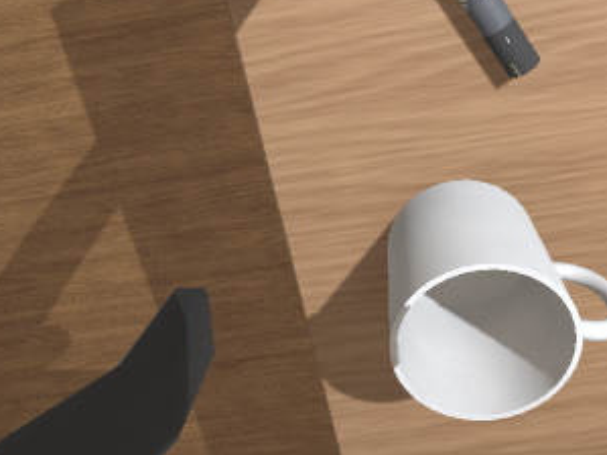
<question>The gripper tips — how far from the battery near <492, 17>?</question>
<answer>18.5cm</answer>
<question>Sideways distance, fingertips to the mug near <484, 315>?</question>
<answer>right 5.4cm</answer>
<question>How far into the scene is the mug near <484, 315>, counting from the camera?</question>
<answer>35.6cm</answer>
